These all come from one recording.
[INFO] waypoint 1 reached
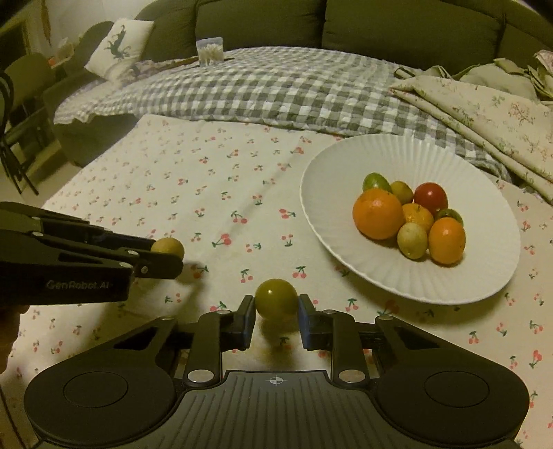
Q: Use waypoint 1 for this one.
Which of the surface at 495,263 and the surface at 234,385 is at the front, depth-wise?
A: surface at 234,385
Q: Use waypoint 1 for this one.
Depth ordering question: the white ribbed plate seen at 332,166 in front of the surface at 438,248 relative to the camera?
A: No.
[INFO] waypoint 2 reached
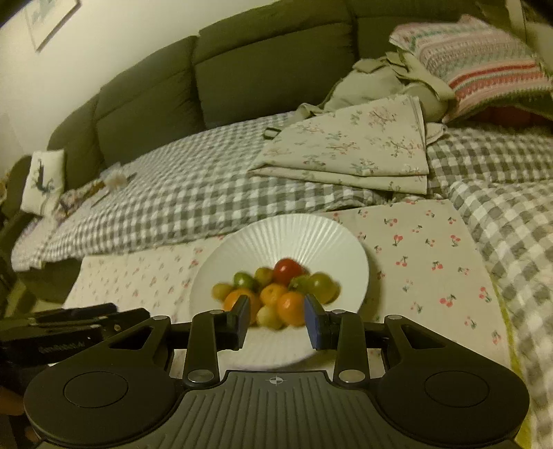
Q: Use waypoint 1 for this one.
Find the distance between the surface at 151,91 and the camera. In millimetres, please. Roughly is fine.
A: 468
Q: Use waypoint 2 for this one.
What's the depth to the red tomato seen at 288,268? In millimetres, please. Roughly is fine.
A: 291
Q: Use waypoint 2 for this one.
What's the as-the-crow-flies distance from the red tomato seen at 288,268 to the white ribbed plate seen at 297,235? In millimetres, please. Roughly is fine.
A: 61
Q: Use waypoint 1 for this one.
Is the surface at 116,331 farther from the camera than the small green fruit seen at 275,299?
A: Yes.
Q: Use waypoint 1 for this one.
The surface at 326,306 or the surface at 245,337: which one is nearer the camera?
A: surface at 245,337
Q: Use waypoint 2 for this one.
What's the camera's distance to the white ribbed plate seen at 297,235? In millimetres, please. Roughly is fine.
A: 337
